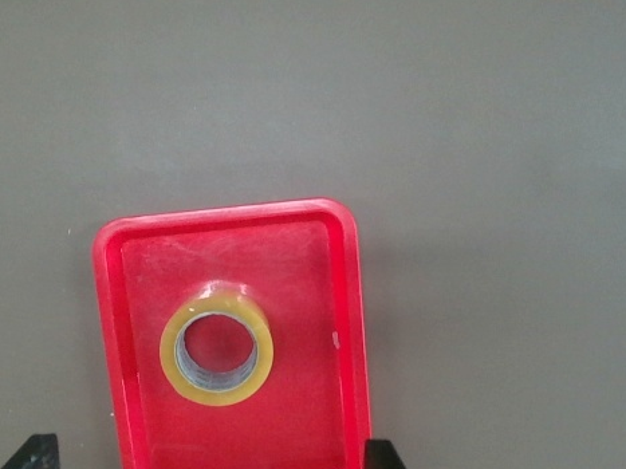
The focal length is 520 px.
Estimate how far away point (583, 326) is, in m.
0.559
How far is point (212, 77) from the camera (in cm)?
52.8
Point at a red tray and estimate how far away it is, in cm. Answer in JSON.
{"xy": [275, 453], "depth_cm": 57.9}
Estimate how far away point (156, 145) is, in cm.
53.7
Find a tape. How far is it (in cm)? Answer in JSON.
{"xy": [197, 383], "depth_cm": 52.5}
